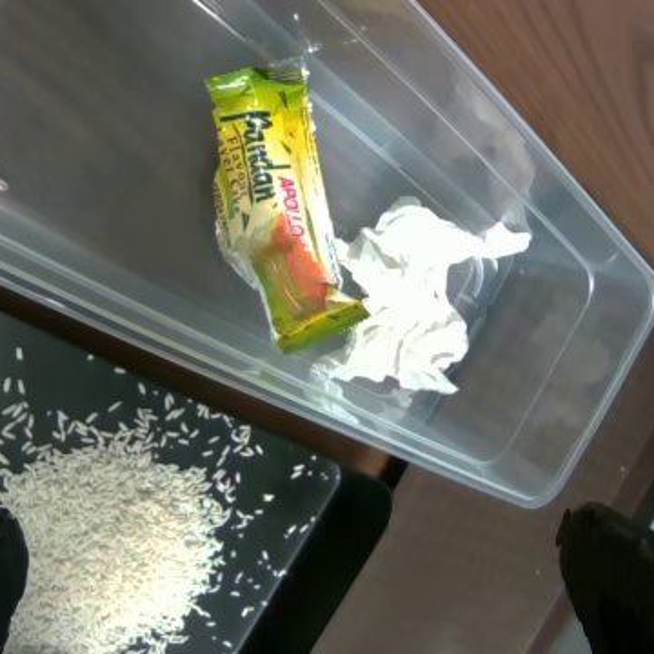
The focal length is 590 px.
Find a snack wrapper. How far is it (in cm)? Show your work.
Pixel: (277, 246)
Edge pixels: (240, 69), (309, 344)
Span in pixels = √((309 - 240)² + (344 - 69)²) = 284 px
Actual span ≈ 12.8 cm
Depth = focal length · actual span / span in pixels = 590 · 12.8 / 284 = 26.6 cm
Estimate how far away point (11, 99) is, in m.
0.226
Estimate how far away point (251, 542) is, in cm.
34.6
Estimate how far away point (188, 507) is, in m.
0.317
